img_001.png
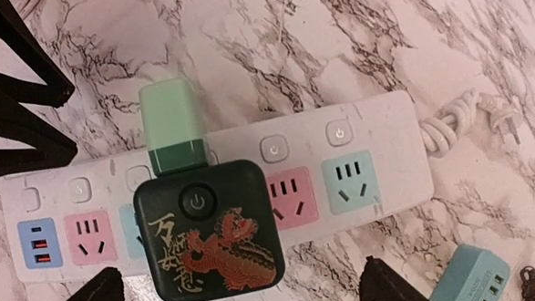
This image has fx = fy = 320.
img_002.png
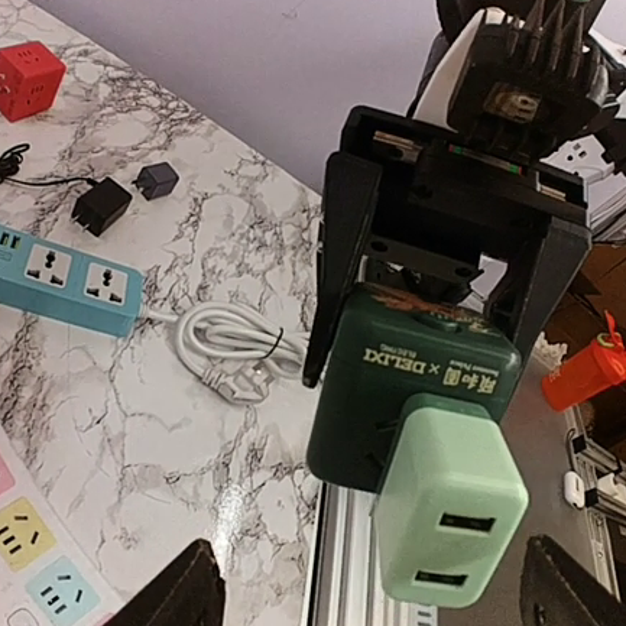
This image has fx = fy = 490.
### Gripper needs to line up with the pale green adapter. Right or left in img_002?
right

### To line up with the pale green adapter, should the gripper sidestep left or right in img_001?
left

